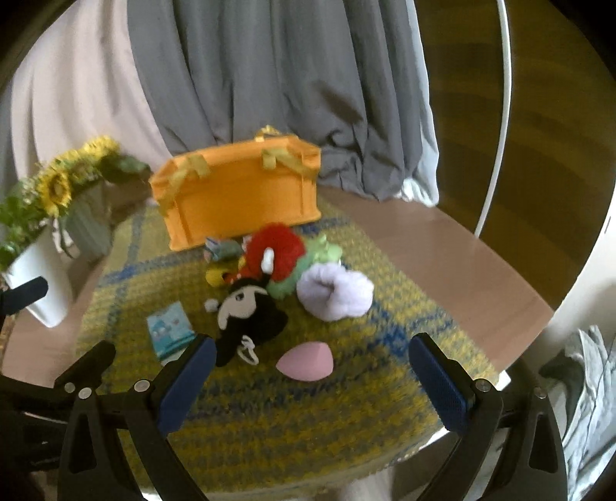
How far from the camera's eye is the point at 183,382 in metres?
0.07

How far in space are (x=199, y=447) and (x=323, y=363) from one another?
0.475 feet

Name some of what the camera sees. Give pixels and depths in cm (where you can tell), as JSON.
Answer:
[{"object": "pink egg-shaped sponge", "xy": [306, 362], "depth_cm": 20.2}, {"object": "white planter", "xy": [52, 266]}, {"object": "orange fabric bag", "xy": [239, 192], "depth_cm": 36.5}, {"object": "black mouse plush", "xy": [250, 312], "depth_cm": 21.2}, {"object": "red pom-pom", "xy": [275, 248], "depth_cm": 27.2}, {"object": "lilac fluffy scrunchie", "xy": [335, 295], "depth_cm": 23.8}]

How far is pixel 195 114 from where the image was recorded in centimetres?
42.3

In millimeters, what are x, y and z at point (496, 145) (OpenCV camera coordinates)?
(360, -233, 308)

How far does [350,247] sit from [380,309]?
0.13 meters

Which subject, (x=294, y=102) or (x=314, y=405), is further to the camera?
(x=294, y=102)

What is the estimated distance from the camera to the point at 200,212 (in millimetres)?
360

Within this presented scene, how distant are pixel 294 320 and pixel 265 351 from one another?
5.3 cm

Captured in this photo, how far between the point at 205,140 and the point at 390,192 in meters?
0.47

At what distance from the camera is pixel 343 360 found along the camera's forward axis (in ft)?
0.75

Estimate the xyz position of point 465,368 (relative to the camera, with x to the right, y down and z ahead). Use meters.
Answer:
(0.172, 0.114, 0.205)

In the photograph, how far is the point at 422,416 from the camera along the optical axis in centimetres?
17.2

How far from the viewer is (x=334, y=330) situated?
0.852 ft

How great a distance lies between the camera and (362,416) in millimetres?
180

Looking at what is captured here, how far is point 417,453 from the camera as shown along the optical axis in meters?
0.14

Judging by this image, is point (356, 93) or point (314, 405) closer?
point (314, 405)

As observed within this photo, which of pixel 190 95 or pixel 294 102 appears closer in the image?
pixel 190 95
